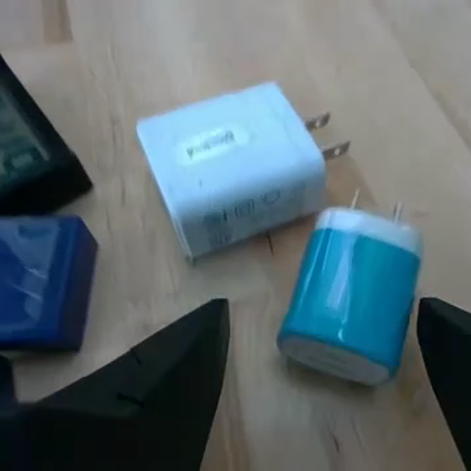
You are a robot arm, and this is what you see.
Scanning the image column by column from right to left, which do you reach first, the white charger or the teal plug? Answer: the teal plug
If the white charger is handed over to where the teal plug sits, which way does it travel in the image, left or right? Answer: right
